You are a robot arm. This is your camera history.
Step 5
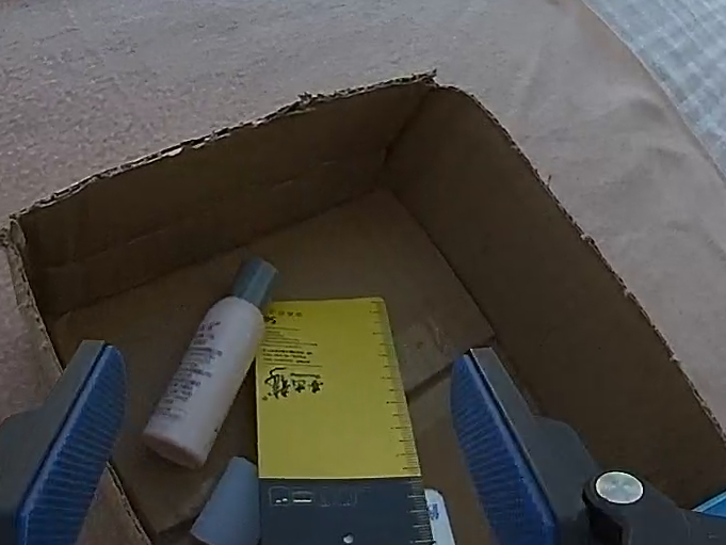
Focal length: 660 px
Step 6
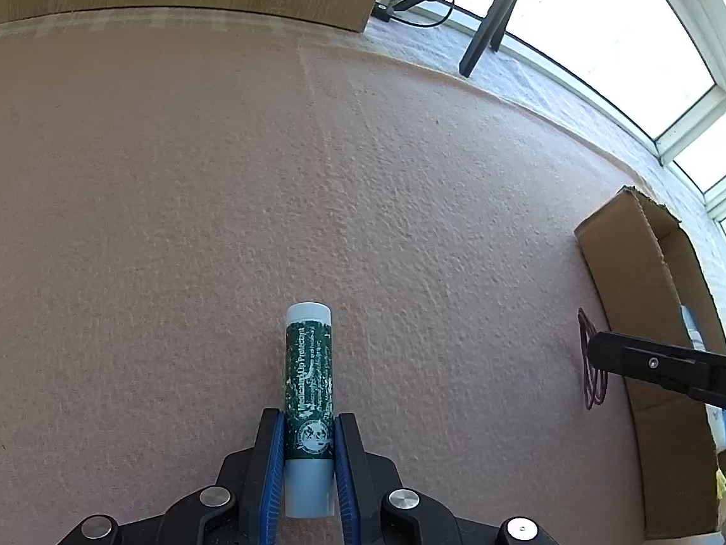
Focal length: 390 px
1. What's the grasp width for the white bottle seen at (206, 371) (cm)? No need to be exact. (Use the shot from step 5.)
Around 2 cm
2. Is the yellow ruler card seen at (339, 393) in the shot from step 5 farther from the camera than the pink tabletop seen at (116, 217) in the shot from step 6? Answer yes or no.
Yes
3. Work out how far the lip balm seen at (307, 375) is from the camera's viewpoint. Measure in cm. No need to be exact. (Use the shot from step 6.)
Around 12 cm
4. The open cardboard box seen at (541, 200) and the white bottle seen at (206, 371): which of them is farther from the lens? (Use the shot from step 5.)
The open cardboard box
